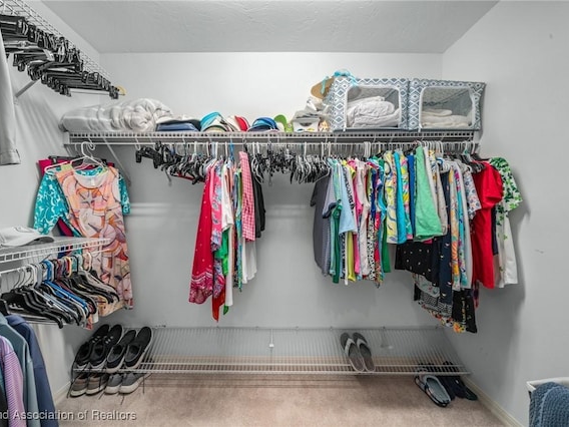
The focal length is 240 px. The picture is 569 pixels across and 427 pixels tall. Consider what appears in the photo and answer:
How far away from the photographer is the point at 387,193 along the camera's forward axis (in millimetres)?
1466

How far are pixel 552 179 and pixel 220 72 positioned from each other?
89.5 inches

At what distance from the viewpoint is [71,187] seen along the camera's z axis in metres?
1.52

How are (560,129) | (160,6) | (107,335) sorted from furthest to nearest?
1. (107,335)
2. (160,6)
3. (560,129)

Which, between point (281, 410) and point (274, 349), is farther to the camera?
point (274, 349)

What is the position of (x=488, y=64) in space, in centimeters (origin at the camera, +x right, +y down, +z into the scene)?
(136, -100, 164)

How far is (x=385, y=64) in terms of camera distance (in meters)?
2.05

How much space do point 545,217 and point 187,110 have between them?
8.07 feet

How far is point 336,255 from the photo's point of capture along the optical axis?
1517 mm

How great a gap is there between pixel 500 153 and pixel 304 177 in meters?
1.26

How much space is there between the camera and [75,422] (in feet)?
4.56

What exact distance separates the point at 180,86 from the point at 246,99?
0.57 meters

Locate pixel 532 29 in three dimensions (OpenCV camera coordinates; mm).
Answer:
(1361, -1015, 1366)

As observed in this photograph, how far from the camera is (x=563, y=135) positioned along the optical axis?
48.5 inches

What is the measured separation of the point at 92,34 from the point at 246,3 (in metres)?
1.24

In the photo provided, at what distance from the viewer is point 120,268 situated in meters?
1.72

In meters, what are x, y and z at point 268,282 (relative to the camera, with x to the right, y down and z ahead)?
(-0.14, 0.58, 2.01)

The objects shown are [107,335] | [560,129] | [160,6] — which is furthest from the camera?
[107,335]

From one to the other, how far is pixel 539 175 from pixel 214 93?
222cm

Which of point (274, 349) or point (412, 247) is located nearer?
point (412, 247)

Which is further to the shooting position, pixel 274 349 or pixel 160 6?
pixel 274 349

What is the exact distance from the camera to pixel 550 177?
1.29m

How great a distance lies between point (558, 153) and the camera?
1255mm
